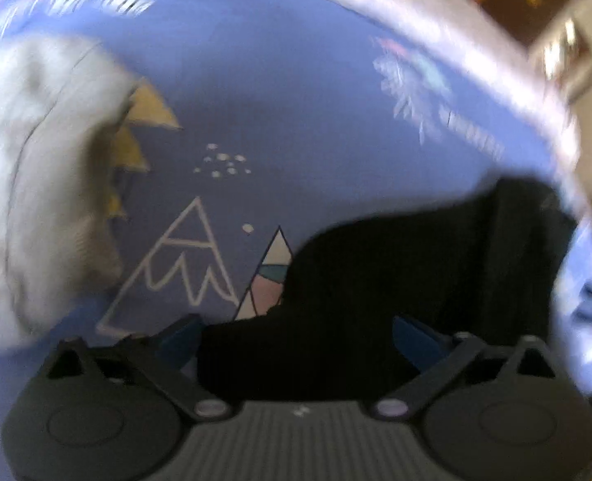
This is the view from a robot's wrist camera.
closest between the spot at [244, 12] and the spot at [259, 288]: spot at [259, 288]
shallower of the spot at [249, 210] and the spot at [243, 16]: spot at [249, 210]
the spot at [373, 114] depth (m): 0.250
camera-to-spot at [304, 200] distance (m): 0.174
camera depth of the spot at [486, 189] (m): 0.283
